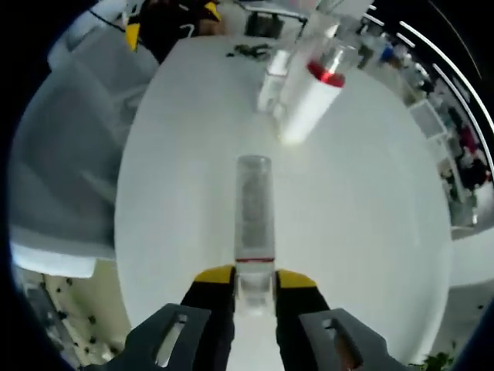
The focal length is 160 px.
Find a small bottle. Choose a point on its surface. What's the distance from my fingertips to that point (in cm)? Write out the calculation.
Where the fingertips would meet: pixel (270, 260), depth ~ 12.8 cm
Small bottle: pixel (253, 224), depth ~ 10.8 cm
Ahead = object depth - fingertip depth = 10.8 - 12.8 = -2.0 cm
Right of the fingertips ~ -1.4 cm
Down from the fingertips ~ -3.5 cm
Distance = sqrt(ahead**2 + right**2 + down**2) = sqrt((-2.0)**2 + (-1.4)**2 + (-3.5)**2) = 4.3 cm
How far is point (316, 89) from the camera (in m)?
0.135
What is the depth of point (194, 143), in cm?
20.6
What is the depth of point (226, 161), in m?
0.207
